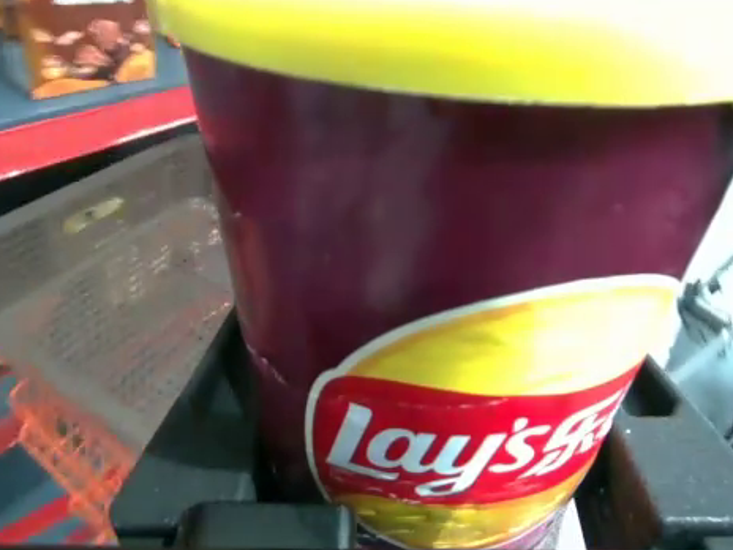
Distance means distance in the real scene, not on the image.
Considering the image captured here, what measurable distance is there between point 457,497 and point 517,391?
0.021m

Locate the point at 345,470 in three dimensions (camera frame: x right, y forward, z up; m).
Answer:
(-0.003, 0.071, -0.027)

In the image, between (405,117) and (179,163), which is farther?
(179,163)

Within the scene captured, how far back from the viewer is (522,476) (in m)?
0.070

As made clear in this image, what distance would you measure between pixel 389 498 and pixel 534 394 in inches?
1.05

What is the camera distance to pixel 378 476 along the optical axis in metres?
0.070

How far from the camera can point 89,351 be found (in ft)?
1.625

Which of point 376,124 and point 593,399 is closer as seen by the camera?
point 376,124

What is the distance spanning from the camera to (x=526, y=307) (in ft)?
0.173

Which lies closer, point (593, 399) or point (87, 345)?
point (593, 399)

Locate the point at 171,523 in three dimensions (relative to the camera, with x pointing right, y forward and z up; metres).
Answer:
(-0.025, 0.069, -0.033)

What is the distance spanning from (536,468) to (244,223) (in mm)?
50

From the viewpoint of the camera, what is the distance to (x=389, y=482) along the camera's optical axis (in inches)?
2.77

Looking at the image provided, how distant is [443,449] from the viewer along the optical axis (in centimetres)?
6.5

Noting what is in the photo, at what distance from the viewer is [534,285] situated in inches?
2.02

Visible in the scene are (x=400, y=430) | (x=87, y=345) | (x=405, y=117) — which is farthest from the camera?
(x=87, y=345)

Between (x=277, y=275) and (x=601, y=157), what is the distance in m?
0.035

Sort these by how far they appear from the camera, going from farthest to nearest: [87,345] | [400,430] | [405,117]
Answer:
1. [87,345]
2. [400,430]
3. [405,117]

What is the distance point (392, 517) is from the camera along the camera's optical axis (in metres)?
0.075

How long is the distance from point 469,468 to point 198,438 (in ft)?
0.136

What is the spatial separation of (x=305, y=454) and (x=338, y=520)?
1.0 cm

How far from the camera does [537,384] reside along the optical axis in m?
0.059

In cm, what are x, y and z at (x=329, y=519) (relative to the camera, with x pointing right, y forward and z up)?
(-0.5, 6.8, -3.2)
